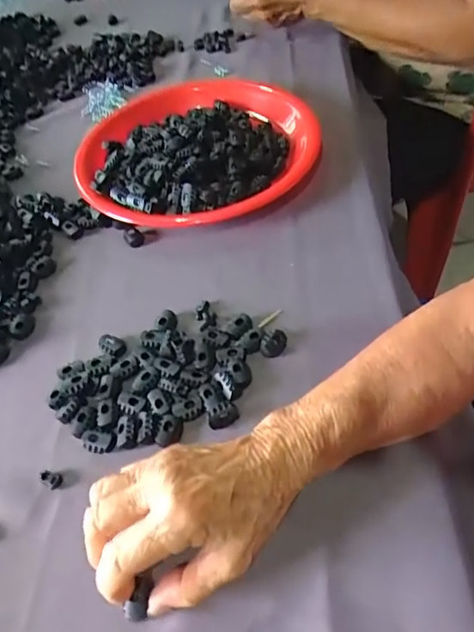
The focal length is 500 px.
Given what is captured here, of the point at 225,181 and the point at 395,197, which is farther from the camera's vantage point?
the point at 395,197

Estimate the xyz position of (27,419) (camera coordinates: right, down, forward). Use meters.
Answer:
(-0.156, 0.077, 0.368)

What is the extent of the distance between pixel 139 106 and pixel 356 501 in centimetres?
49.0

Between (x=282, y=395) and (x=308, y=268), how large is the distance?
0.425 feet

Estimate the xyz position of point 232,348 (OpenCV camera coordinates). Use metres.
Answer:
(-0.004, 0.025, 0.382)

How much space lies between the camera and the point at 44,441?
13.96 inches

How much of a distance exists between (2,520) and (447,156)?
71.0 cm

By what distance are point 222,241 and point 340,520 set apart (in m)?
0.256

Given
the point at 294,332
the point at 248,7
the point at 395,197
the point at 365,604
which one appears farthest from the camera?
the point at 395,197

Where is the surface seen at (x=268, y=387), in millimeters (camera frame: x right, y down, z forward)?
(23, 53, 364)

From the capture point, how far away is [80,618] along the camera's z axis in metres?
0.287

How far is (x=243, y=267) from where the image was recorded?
442 mm

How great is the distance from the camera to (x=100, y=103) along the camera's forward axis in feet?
2.088

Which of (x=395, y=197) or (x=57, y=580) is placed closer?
(x=57, y=580)

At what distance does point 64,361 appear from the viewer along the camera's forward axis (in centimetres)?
40.1

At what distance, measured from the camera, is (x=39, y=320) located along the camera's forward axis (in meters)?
0.433

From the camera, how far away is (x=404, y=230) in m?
0.848

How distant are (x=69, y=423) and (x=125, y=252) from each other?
0.177 meters

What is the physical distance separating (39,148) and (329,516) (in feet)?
1.721

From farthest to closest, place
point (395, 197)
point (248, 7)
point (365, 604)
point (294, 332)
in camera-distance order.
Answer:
point (395, 197), point (248, 7), point (294, 332), point (365, 604)

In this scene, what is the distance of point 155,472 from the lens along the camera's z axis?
0.275 m

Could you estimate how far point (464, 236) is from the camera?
3.607ft
